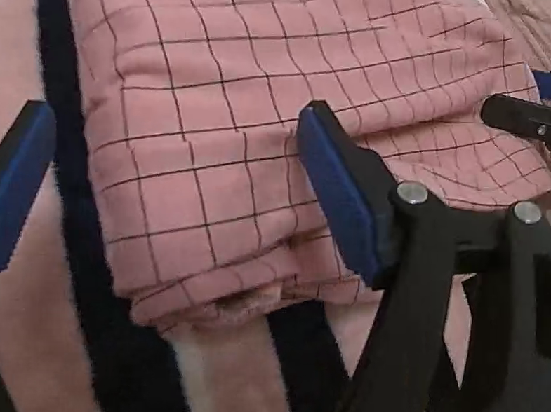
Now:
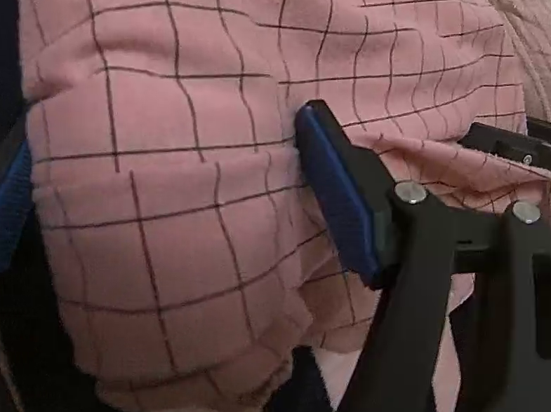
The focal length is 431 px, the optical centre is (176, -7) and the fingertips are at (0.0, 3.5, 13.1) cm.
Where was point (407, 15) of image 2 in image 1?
[386, 26]
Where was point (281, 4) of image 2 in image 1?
[265, 29]
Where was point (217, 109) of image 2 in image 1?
[206, 106]
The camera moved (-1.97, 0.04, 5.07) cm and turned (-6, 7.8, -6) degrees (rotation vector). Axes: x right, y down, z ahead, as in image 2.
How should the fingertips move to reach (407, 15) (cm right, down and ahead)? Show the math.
Same point in image 1: (386, 26)
Lens distortion: large, but it mostly cancels out here
Without the rotation = (386, 26) rotated by (6, -7.8, 6) degrees = (315, -2)
Disparity in x = 315 - 407 = -92 px
Pixels from centre = 315 - 176 = 139 px
Depth = (focal length * move right - pixels from centre * move ahead) / disparity = (431 * (-1.97) - 139 * 5.07) / (-92) = (-849.07 - 704.73) / (-92) = -1553.8 / (-92) = 16.9 cm
Right of the camera ≈ 10.1 cm
Down from the camera ≈ 1.0 cm
Offset = (right, down, depth) - fingertips = (10.1, 1.0, 16.9) - (0.0, 3.5, 13.1) = (10.1, -2.5, 3.8) cm
Is that point where the fingertips would close? no
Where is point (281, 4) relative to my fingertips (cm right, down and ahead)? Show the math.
Same point in image 1: (265, 29)
Lens distortion: small
Without the rotation = (265, 29) rotated by (6, -7.8, 6) degrees = (203, -11)
Disparity in x = 203 - 281 = -78 px
Pixels from centre = 203 - 176 = 27 px
Depth = (focal length * move right - pixels from centre * move ahead) / disparity = (431 * (-1.97) - 27 * 5.07) / (-78) = (-849.07 - 136.89) / (-78) = -985.96 / (-78) = 12.6 cm
Right of the camera = (x - centre x) * depth / focal length = (281 - 176) * 12.6 / 431 = 3.1 cm
Down from the camera = (y - centre y) * depth / focal length = (4 - (-7)) * 12.6 / 431 = 0.3 cm
Offset = (right, down, depth) - fingertips = (3.1, 0.3, 12.6) - (0.0, 3.5, 13.1) = (3.1, -3.2, -0.5) cm
Is that point where the fingertips would close? no
